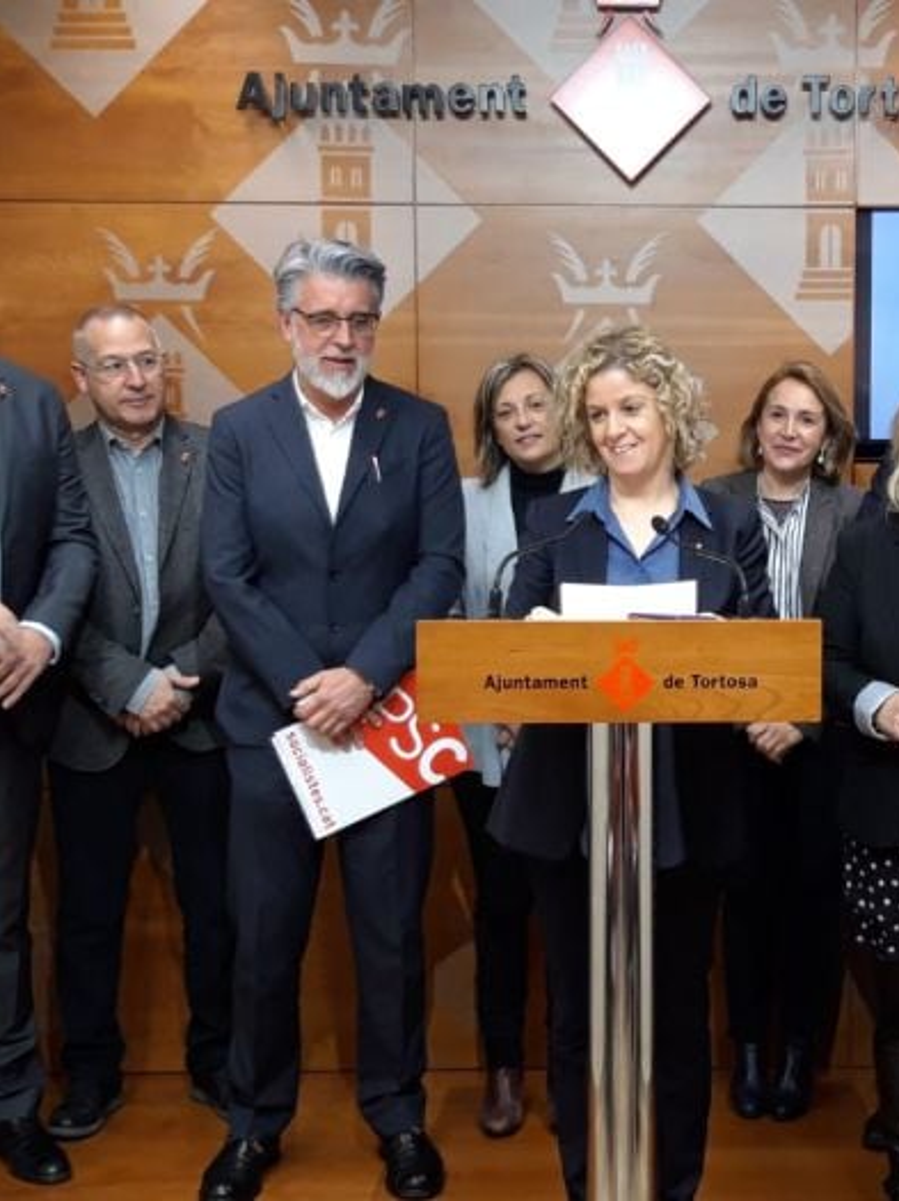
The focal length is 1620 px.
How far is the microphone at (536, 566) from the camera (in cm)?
286.0
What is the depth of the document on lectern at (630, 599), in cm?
226.8
